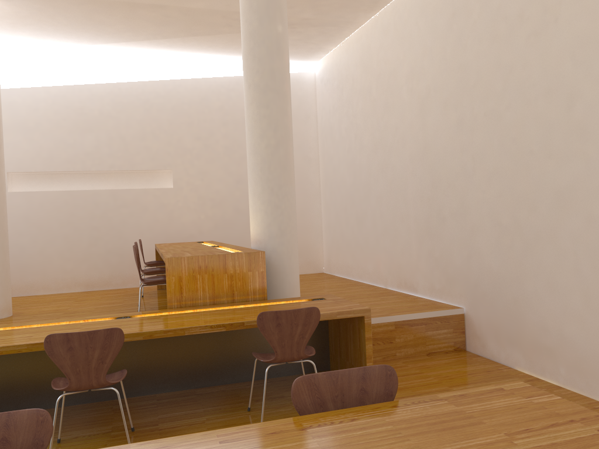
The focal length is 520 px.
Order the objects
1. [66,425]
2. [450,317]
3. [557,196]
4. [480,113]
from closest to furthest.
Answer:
[66,425] < [557,196] < [480,113] < [450,317]

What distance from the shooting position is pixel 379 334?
4327 millimetres

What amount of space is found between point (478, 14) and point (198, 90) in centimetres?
444

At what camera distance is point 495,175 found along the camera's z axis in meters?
4.10

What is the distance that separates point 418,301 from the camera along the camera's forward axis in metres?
4.99

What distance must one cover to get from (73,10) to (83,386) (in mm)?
4525

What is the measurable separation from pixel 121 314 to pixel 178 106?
14.7 ft

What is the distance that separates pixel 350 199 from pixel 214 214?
2.03 metres

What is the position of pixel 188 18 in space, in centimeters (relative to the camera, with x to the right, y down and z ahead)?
(-128, -237, 595)

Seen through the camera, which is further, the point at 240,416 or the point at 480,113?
the point at 480,113

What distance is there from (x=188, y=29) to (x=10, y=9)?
6.22 feet

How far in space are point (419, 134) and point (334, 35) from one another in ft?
7.47

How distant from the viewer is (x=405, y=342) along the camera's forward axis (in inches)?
173

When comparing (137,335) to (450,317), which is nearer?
(137,335)

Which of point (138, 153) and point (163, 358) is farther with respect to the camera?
point (138, 153)

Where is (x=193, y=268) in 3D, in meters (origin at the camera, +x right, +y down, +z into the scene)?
(-0.80, 0.33, 3.91)

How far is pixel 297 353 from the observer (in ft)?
10.2

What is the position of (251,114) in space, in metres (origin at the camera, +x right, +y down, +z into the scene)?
(-0.43, -0.97, 4.57)

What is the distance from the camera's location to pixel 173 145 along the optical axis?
742 centimetres

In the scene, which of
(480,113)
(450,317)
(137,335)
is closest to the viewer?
(137,335)

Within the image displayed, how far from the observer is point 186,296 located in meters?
3.89

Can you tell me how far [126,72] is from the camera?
7.35 metres

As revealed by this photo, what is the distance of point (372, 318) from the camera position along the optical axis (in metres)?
4.31
